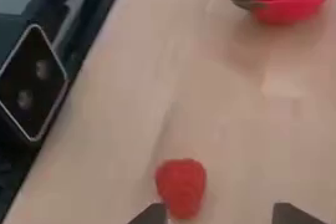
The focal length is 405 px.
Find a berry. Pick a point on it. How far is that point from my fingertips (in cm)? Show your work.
Where the fingertips would meet: at (226, 215), depth ≈ 10.9 cm
Berry: at (181, 187), depth ≈ 17.6 cm
Forward = object depth - fingertip depth = 17.6 - 10.9 = 6.7 cm
Right of the fingertips ≈ -1.3 cm
Down from the fingertips ≈ -0.1 cm
Straight-line distance = √(forward² + right² + down²) = √(6.7² + (-1.3)² + (-0.1)²) = 6.8 cm
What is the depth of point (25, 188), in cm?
19.4
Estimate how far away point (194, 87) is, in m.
0.22
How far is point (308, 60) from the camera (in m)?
0.23
